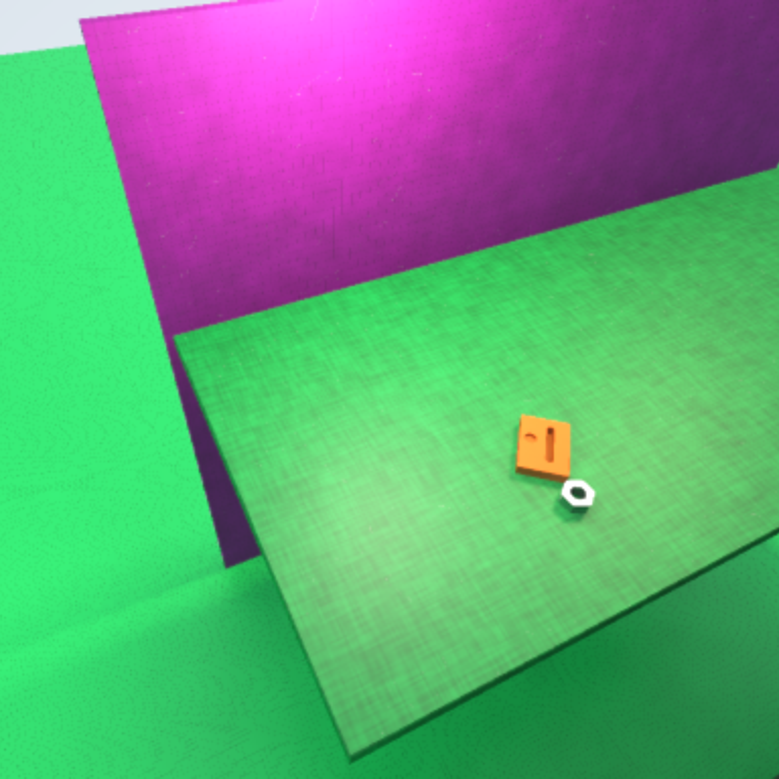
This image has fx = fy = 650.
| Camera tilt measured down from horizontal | 47° |
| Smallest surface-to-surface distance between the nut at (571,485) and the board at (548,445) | 1.0 centimeters |
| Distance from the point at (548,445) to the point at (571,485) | 8.7 centimeters |
